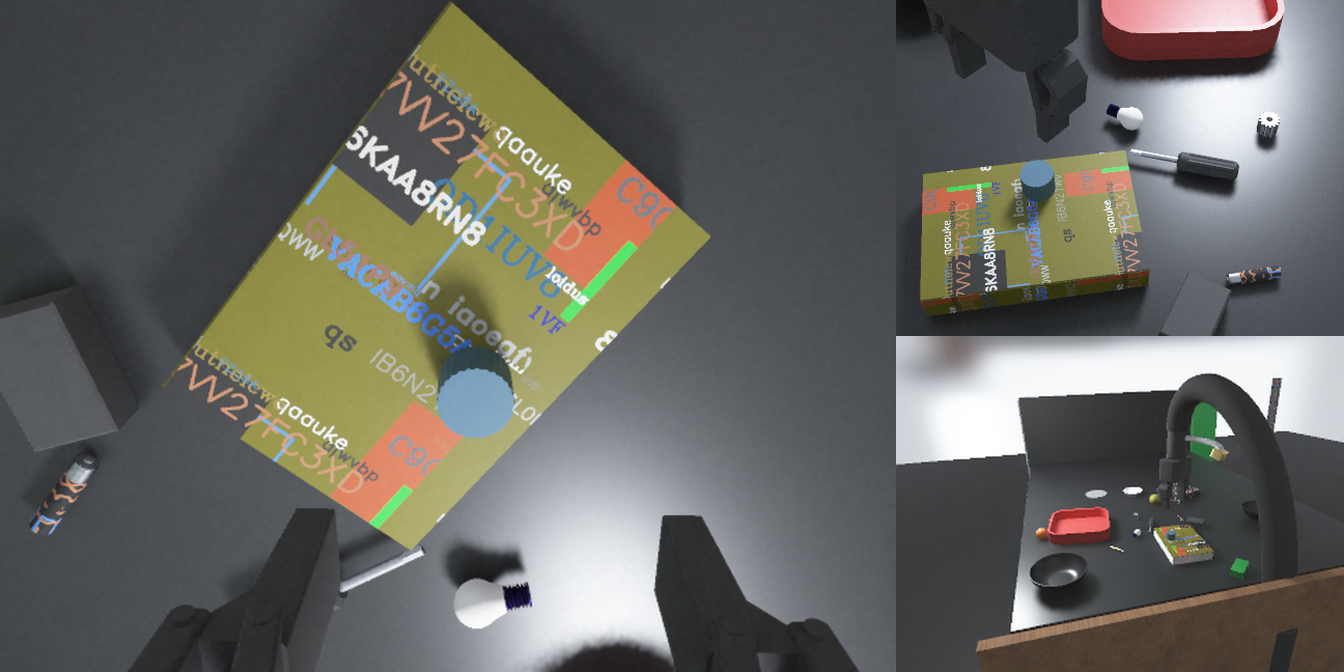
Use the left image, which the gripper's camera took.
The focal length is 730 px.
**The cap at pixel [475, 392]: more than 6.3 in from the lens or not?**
Yes.

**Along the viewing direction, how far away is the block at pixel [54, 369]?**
Around 11.7 in.

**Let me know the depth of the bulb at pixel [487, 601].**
Around 13.4 in.

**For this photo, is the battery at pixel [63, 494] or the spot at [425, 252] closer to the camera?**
The spot at [425, 252].

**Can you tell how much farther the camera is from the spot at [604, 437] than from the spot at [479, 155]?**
Around 2.7 in.

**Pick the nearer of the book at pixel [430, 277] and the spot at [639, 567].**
The book at pixel [430, 277].

